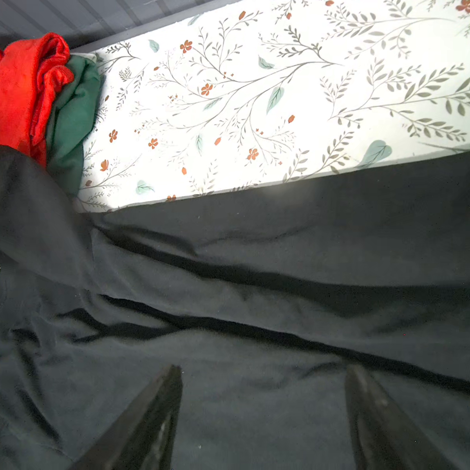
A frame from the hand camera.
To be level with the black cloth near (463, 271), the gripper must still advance 10 cm.
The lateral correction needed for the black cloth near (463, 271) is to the right.
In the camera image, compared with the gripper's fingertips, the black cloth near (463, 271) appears higher.
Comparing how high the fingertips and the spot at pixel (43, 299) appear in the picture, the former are lower.
